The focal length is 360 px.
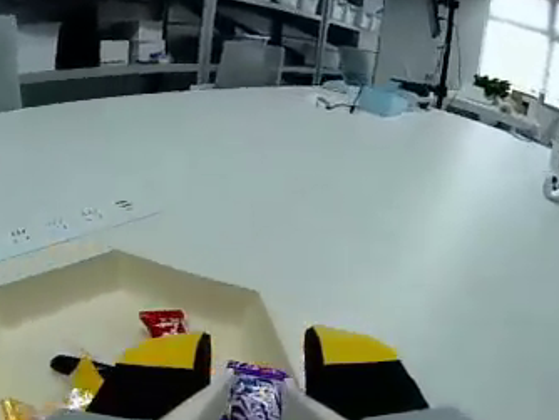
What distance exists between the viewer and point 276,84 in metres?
2.41

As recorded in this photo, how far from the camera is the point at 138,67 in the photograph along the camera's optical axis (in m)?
1.93

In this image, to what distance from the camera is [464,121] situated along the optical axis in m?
1.38

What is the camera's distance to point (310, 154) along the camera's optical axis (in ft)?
2.05

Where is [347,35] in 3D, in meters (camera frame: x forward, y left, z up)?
(3.949, -0.872, 2.125)

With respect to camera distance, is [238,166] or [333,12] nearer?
[238,166]

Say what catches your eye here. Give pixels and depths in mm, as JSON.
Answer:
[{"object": "small purple wrapped candy", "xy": [246, 419], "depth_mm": 116}, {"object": "cream hexagonal container", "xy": [25, 312], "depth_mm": 186}, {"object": "red candy", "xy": [163, 322], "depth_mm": 207}]

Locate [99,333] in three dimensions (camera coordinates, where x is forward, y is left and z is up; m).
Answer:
(0.200, 0.115, -0.084)

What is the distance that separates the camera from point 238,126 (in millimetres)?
722

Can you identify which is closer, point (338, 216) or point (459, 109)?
point (338, 216)

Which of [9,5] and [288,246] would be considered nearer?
[288,246]

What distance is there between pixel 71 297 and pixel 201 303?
0.09 metres

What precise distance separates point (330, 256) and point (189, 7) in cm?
285.7

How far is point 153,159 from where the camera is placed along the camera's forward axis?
0.49 metres

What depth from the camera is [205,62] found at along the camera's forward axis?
221.9 centimetres

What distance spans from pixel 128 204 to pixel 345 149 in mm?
449

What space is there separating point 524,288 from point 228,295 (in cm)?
32.1

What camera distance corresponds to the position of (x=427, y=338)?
0.824 feet
